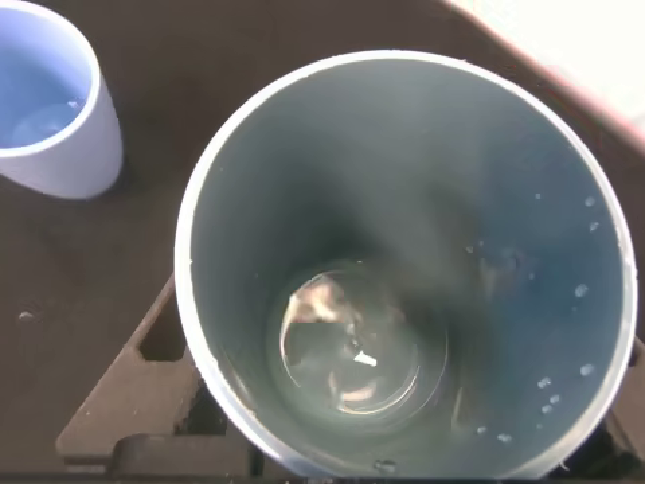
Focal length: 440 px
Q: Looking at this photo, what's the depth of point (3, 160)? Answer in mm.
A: 201 millimetres
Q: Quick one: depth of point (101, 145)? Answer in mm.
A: 241 millimetres
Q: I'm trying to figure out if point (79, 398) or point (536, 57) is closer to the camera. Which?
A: point (79, 398)
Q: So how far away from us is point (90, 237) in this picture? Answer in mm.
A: 293 millimetres
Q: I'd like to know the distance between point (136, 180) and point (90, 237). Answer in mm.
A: 48 millimetres
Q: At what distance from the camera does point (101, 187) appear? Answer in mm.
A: 286 millimetres
